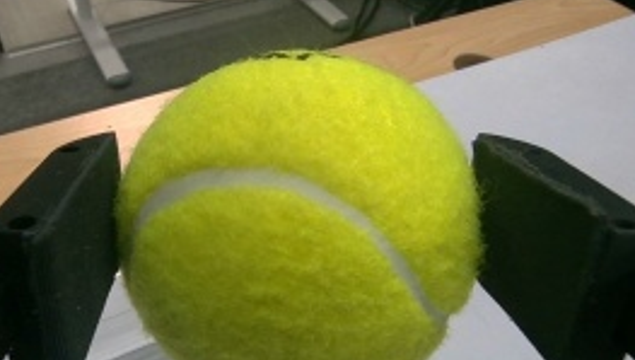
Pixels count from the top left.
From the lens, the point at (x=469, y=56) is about 54 centimetres away.
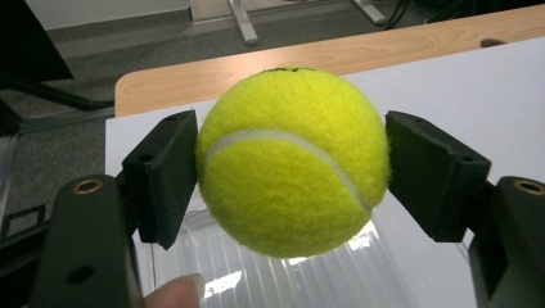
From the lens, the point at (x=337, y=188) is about 7 centimetres away.
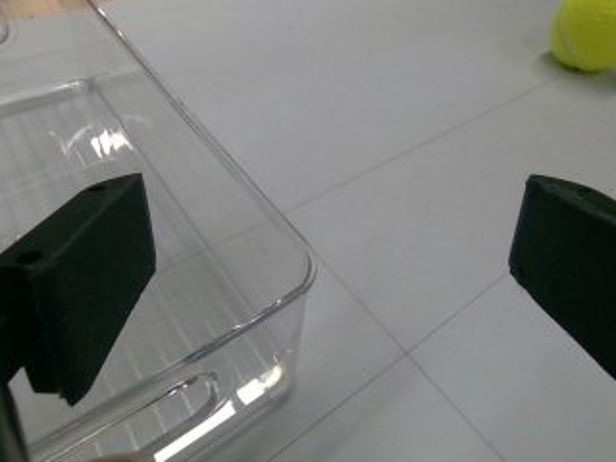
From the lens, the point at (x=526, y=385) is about 16 centimetres away.
